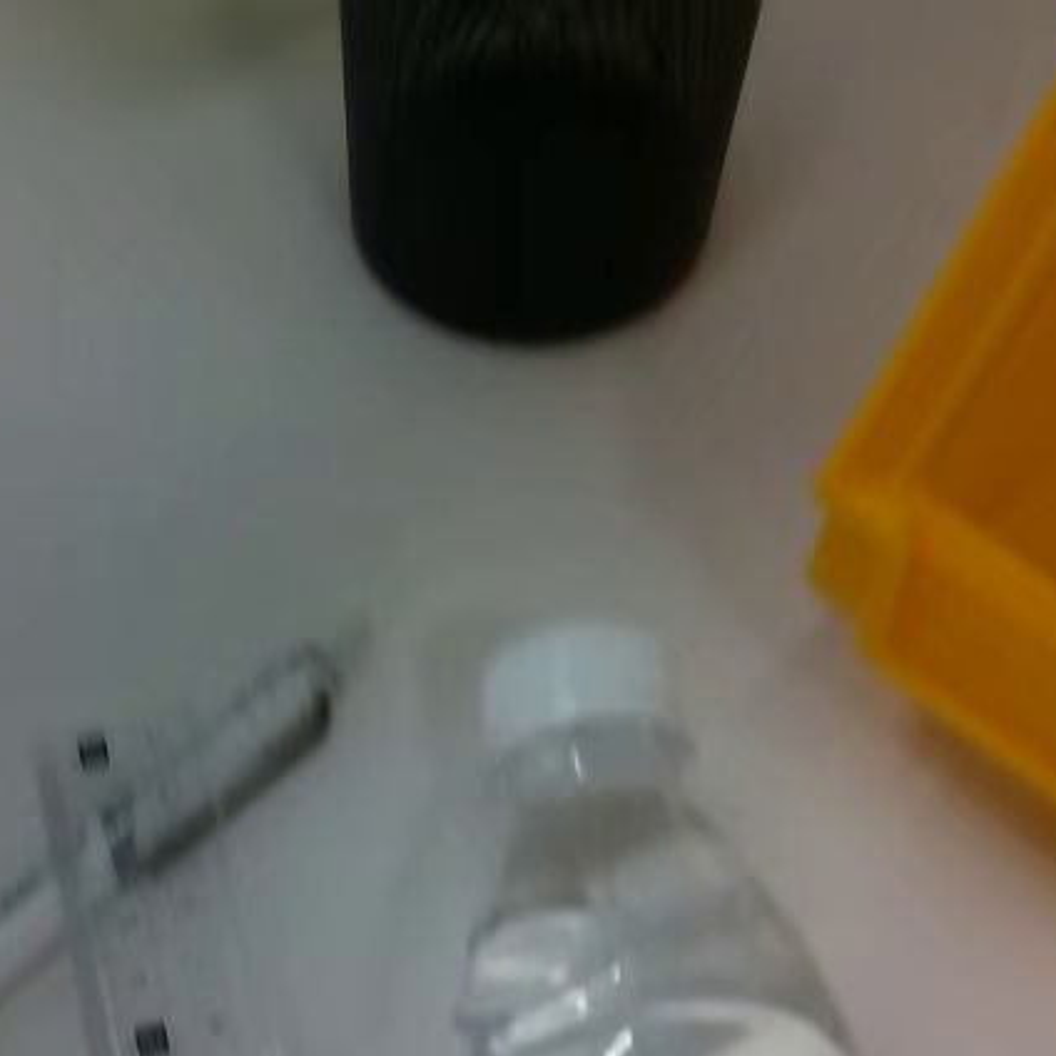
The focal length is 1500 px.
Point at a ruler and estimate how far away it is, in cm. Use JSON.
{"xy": [165, 1022], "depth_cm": 25.2}
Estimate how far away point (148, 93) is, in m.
0.36
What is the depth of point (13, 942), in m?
0.26
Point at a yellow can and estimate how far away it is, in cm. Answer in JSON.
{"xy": [1009, 499], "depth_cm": 28.5}
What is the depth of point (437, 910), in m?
0.26
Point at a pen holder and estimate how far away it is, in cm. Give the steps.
Position in the image: (549, 150)
Edges: (347, 171), (721, 171)
Apparent size = 721 − 347 = 374 px
True size ≈ 7.6 cm
Distance from the camera = focal length × true size / apparent size = 1500 × 7.6 / 374 = 30.5 cm
